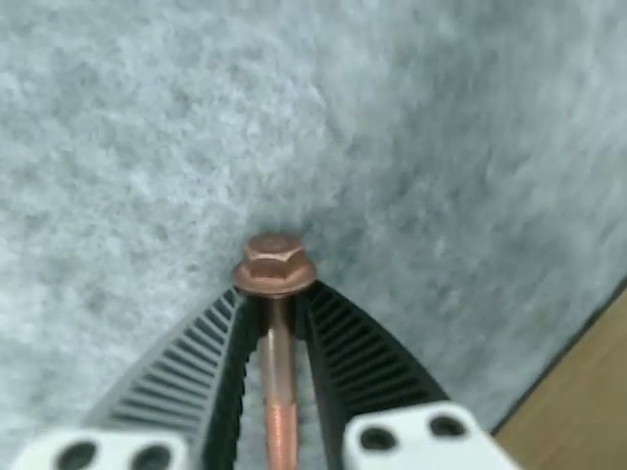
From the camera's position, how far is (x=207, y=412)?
83mm

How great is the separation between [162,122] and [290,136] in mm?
31

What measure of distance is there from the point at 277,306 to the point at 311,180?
0.112 ft

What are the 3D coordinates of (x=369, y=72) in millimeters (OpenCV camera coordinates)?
(14, -41, 109)

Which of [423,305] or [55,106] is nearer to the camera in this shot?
[55,106]

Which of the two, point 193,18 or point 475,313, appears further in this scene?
point 475,313

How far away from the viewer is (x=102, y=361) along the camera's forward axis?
12.5 centimetres

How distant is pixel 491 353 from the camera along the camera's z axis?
5.57 inches

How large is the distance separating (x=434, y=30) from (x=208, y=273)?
8.4 cm

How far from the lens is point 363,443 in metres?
0.075

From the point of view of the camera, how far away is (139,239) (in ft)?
0.379

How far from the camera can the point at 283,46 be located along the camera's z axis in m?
0.105

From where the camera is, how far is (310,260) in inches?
4.47

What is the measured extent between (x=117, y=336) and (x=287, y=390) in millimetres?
50

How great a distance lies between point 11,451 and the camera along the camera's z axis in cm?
13.1

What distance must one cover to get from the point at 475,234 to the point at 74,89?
110 mm

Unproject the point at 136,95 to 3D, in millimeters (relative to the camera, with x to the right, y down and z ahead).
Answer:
(-42, -34, 104)

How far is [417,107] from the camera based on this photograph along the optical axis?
113 mm

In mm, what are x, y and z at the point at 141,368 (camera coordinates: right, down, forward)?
(-36, 27, 92)

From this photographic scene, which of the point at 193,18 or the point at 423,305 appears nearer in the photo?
the point at 193,18

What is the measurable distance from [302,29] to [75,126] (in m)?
0.058
